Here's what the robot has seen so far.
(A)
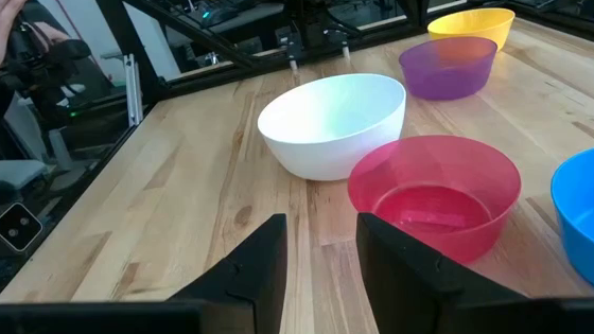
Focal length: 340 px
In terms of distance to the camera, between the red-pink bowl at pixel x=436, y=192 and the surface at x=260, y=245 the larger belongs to the red-pink bowl at pixel x=436, y=192.
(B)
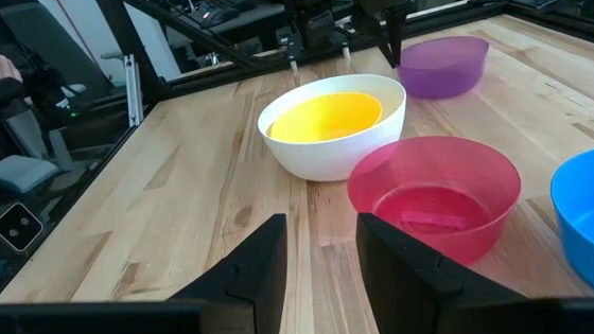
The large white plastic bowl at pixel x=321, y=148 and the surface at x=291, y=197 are 6.6 centimeters apart.
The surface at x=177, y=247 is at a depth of 32.5 centimeters.
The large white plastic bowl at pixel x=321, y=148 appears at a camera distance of 31.1 centimeters.
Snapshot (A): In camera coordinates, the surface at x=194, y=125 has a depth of 57.3 centimeters.
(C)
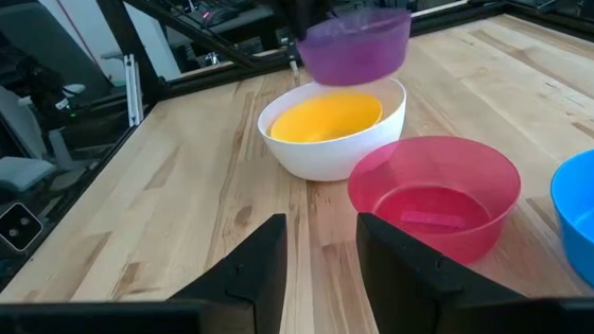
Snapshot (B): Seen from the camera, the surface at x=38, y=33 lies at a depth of 122.3 centimeters.
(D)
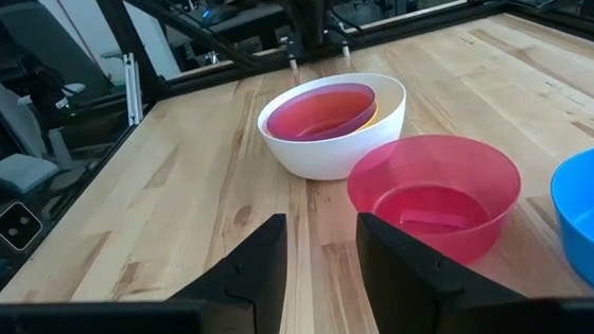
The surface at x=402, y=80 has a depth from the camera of 51.7 centimeters.
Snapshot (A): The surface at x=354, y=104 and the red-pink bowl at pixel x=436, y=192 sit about 16.3 centimeters from each other.
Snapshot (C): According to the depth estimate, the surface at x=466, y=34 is 62.1 centimeters from the camera.
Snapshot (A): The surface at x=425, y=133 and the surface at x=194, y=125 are 36.8 centimeters apart.
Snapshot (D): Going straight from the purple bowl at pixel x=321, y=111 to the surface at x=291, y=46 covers 35.7 centimeters.
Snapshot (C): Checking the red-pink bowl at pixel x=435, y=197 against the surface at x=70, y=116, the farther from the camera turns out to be the surface at x=70, y=116.
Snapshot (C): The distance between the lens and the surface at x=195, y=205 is 37.7 centimeters.
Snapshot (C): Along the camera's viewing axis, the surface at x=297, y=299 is 24.6 centimeters out.
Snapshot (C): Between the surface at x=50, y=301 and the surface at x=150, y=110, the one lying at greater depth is the surface at x=150, y=110.
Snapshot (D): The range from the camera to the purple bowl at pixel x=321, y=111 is 41.8 centimeters.
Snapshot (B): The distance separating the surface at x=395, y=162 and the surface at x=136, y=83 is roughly 57.1 centimeters.
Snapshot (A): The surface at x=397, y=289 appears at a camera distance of 7.5 centimeters.
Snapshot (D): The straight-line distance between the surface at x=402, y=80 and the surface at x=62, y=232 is 49.4 centimeters.
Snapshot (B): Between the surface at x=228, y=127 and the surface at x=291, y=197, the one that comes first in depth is the surface at x=291, y=197.
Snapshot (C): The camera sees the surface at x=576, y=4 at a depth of 53.8 centimeters.
